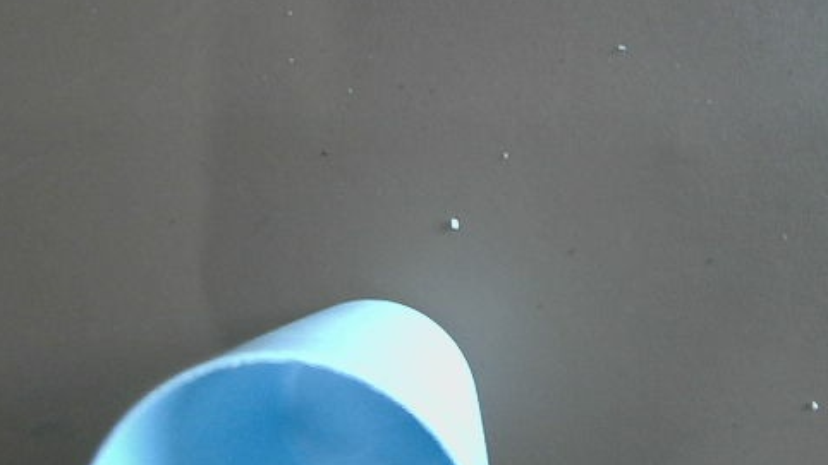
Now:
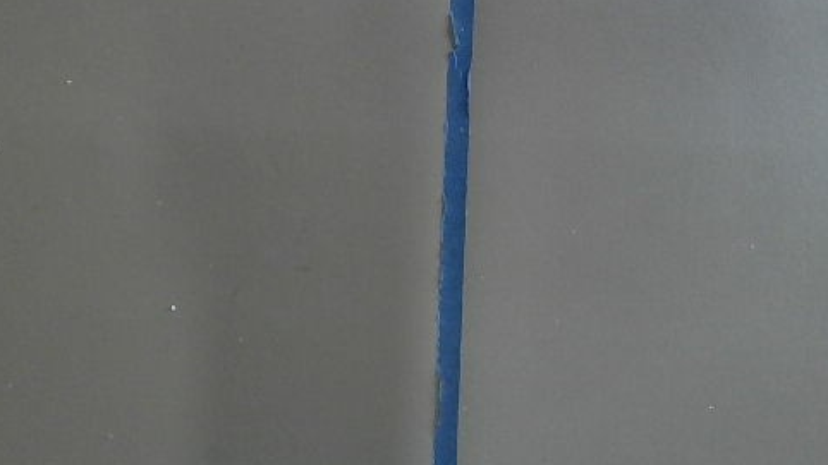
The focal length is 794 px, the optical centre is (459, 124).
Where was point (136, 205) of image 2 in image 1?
[739, 240]
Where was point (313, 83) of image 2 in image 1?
out of view
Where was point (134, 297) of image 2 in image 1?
[740, 389]
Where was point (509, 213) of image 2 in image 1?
out of view
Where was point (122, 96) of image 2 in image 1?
[711, 67]
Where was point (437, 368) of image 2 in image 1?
out of view
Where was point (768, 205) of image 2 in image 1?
out of view
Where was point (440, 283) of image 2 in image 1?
out of view
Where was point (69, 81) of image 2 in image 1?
[619, 46]
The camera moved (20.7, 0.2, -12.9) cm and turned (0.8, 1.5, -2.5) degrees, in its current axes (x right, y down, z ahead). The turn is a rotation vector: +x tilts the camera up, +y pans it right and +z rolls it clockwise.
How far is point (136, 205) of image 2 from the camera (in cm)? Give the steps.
In image 1: (739, 240)
Lens distortion: small
Corrected for the turn = (739, 240) rotated by (-0.8, -1.5, 2.5) degrees = (711, 262)
Shift in x = 711 - 136 = 575 px
Pixels from centre = 711 - 459 = 252 px
Depth = (focal length * move right - pixels from centre * move ahead) / shift = (794 * 20.7 - 252 * (-12.9)) / 575 = (16435.8 - (-3250.8)) / 575 = 19686.6 / 575 = 34.2 cm
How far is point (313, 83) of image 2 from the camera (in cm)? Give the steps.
In image 1: out of view, so can't triangulate
Estimated depth: about 33.7 cm
